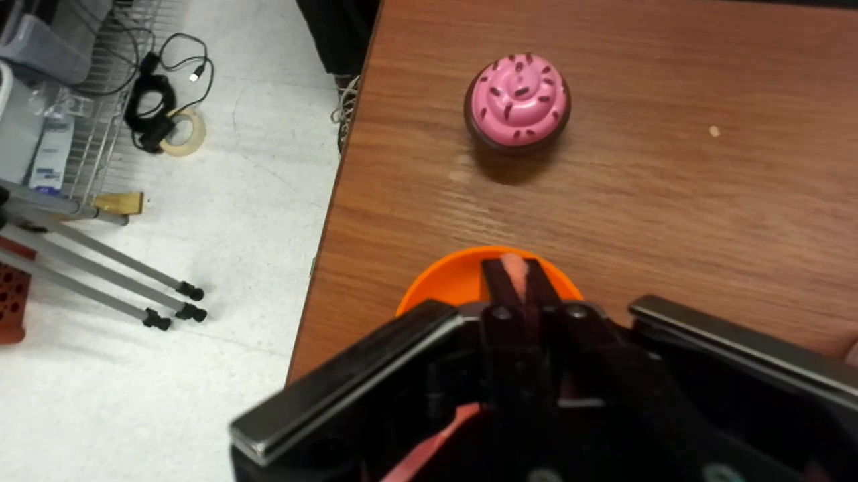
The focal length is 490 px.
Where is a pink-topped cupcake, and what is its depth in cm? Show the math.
Position in the image: (517, 98)
Edges: (466, 124), (565, 83)
Size in the image = sqrt((565 - 466)**2 + (124 - 83)**2) = 107 px
Real size ~ 4.8 cm
Distance from the camera = focal length * real size / size in the image = 490 * 4.8 / 107 = 22.0 cm
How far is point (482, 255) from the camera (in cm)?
21.8
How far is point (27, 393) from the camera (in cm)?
111.4
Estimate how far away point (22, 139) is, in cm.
101.5
